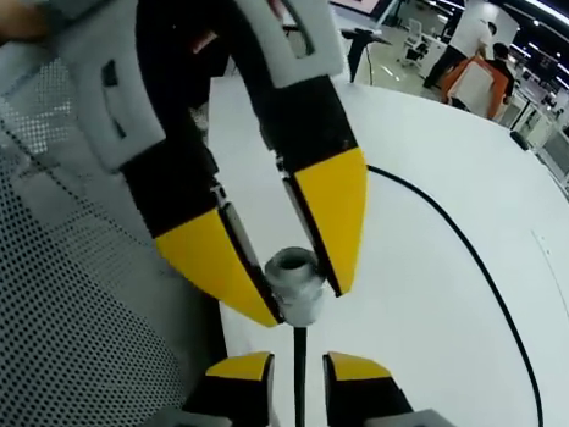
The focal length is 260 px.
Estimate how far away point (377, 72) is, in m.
2.853
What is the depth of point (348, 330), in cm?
21.2
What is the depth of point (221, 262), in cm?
7.0
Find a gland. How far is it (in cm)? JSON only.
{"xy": [292, 284], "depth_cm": 8.4}
